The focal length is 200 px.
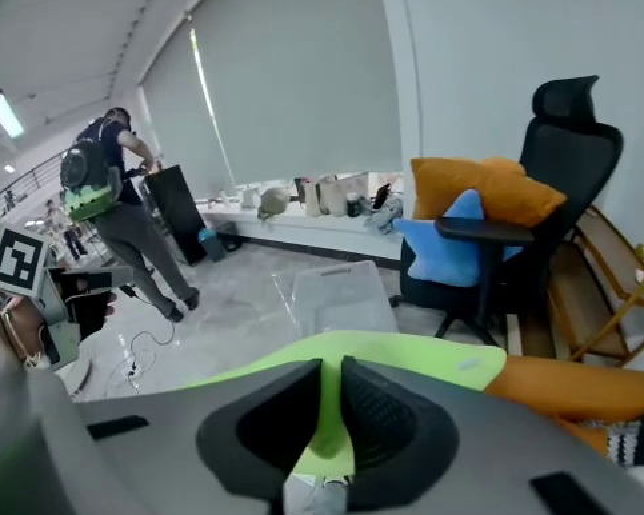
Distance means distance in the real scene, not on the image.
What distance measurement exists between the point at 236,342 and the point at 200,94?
87.23 inches

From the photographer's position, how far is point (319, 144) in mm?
1324

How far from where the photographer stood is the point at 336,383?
9.9cm

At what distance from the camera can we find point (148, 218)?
1115mm

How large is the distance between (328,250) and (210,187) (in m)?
1.764

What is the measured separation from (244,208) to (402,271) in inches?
68.67

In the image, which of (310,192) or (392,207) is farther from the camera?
(310,192)

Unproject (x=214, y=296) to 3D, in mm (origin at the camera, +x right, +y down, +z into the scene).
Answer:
(-869, 313, 1521)

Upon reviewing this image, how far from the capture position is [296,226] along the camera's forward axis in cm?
160.7

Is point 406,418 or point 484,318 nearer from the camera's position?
point 406,418

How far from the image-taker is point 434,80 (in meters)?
0.632

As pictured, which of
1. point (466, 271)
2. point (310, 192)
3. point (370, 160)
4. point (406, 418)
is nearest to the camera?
point (406, 418)

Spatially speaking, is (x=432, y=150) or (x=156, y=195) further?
(x=156, y=195)

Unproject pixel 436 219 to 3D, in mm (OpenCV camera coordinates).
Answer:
(263, -88, 421)

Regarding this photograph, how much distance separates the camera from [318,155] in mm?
1377

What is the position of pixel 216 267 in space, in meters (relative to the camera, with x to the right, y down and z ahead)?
(-1.050, 0.098, 1.909)

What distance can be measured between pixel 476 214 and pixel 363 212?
36.03 inches

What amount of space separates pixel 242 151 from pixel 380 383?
2.061 meters

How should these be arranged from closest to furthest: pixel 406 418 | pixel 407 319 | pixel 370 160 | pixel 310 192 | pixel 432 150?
pixel 406 418
pixel 432 150
pixel 407 319
pixel 370 160
pixel 310 192

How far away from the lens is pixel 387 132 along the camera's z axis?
107.2cm

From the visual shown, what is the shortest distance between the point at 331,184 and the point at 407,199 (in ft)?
1.608

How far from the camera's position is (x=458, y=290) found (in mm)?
545

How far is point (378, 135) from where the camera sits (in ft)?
3.633
